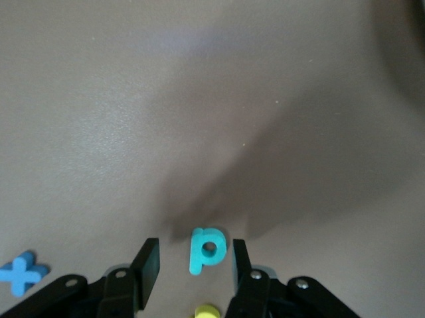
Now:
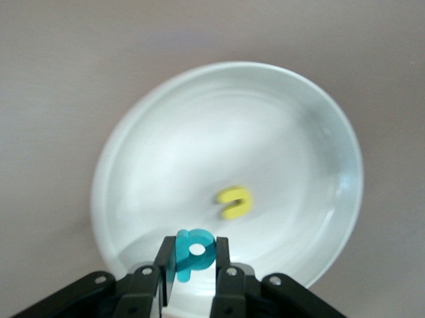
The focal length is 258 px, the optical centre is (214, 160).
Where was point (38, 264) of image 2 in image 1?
[321, 108]
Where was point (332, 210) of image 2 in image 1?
out of view
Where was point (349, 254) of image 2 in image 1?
out of view
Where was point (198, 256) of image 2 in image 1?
moved
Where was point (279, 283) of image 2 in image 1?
on the gripper
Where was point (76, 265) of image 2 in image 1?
[363, 101]
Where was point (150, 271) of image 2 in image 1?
on the gripper
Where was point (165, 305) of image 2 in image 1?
on the gripper
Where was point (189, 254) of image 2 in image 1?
moved
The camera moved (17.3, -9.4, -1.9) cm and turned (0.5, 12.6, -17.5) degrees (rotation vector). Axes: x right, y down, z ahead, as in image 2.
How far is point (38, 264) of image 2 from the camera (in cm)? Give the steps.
Same point in image 1: (321, 108)
Lens distortion: small
Without the rotation = (321, 108) rotated by (-0.5, -12.6, 17.5) degrees = (269, 138)
Disparity in x = 269 - 38 = 231 px
Pixels from centre = 269 - 214 = 55 px
Depth = (focal length * move right - pixels from centre * move ahead) / disparity = (258 * 17.3 - 55 * (-1.9)) / 231 = (4463.4 - (-104.5)) / 231 = 4567.9 / 231 = 19.8 cm
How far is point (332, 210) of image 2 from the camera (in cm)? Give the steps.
Same point in image 1: out of view, so can't triangulate
Depth ~ 21.5 cm
